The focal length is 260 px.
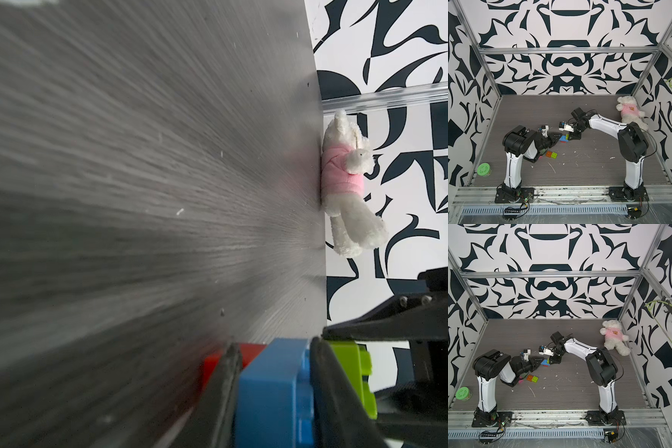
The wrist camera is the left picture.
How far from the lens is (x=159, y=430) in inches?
3.44

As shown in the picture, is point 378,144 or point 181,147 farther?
point 378,144

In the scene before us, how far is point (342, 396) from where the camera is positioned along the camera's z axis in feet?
0.213

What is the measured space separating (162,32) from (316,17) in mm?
513

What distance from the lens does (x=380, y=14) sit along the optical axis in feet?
1.392

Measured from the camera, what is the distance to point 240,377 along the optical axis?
0.077m

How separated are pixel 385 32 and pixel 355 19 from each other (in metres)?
0.077

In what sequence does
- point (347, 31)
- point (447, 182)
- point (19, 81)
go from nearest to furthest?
point (19, 81) < point (347, 31) < point (447, 182)

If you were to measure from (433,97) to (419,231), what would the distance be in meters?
0.335

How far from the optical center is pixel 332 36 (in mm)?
485

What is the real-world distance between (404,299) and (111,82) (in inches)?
6.98

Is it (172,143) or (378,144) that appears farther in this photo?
(378,144)

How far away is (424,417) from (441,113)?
0.752m

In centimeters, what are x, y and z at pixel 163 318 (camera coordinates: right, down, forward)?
(-1.8, 2.8, 8.9)

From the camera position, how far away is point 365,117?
65.2cm

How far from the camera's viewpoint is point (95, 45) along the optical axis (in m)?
0.066

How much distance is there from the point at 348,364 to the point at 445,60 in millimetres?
723

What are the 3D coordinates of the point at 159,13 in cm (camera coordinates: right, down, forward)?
(-2.0, -6.4, 8.6)

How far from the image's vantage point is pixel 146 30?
0.081 meters

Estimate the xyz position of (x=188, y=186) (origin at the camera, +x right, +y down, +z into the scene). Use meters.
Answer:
(-0.012, -0.013, 0.101)

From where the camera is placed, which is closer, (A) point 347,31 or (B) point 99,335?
(B) point 99,335

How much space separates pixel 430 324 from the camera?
10.8 centimetres

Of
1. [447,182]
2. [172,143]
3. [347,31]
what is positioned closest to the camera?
[172,143]
